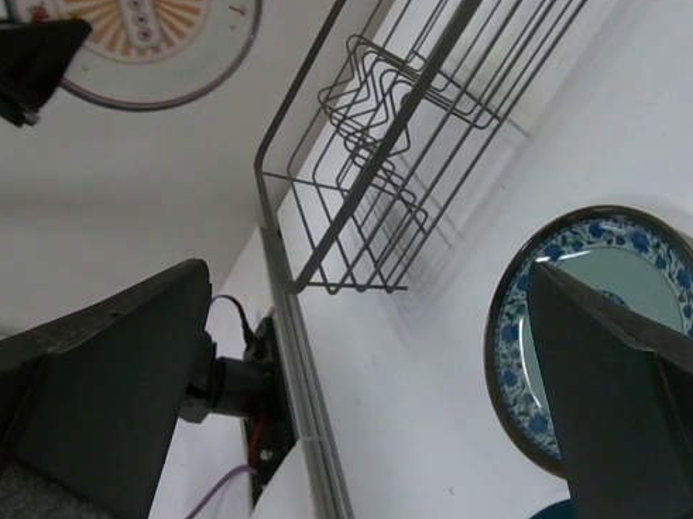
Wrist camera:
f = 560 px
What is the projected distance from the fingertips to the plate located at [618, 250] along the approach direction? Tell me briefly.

Around 4.0 in to go.

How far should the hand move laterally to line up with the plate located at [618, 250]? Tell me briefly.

My estimate is 5.4 in right.

